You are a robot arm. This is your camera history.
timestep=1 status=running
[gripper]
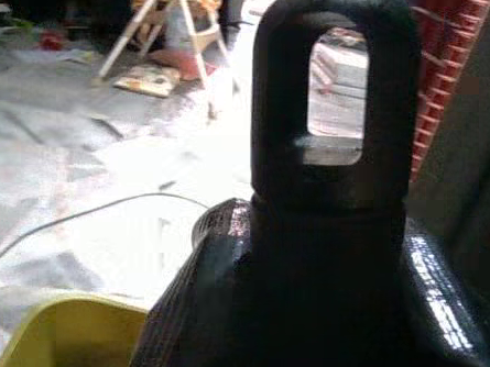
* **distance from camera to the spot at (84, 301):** 19.2 inches.
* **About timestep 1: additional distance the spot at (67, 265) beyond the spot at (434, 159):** 23.3 inches.
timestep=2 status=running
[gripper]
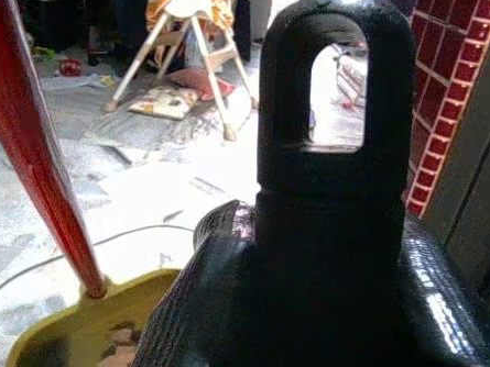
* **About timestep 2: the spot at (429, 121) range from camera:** 17.2 inches.
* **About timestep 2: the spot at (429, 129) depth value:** 17.1 inches.
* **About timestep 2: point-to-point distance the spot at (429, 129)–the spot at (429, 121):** 0.3 inches.
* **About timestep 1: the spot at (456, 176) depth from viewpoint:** 23.3 inches.
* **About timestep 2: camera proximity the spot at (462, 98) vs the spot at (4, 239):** The spot at (462, 98).
